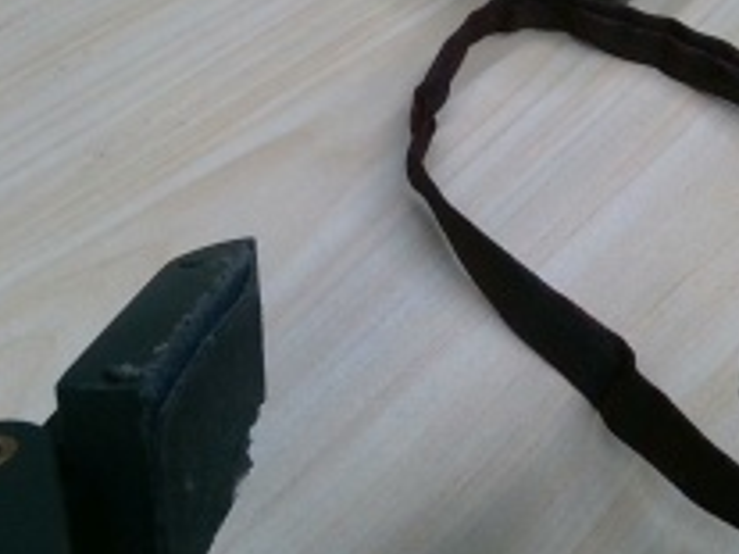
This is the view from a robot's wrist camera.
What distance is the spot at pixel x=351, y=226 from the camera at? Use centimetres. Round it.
18 centimetres
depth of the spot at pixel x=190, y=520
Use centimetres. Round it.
8 centimetres
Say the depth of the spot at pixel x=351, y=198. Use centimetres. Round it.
18 centimetres
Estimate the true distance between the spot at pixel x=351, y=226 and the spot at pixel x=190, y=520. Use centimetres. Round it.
11 centimetres
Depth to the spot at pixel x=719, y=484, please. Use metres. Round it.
0.14 metres
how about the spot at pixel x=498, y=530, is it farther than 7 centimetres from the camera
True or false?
true
